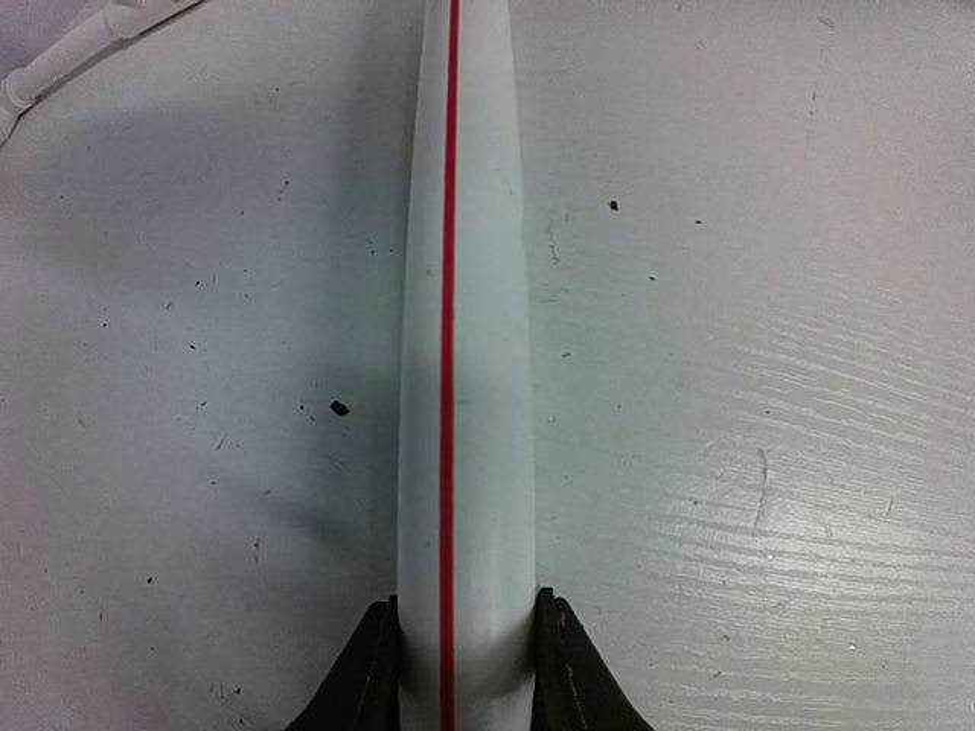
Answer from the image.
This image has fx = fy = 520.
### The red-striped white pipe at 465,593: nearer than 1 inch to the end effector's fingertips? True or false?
True

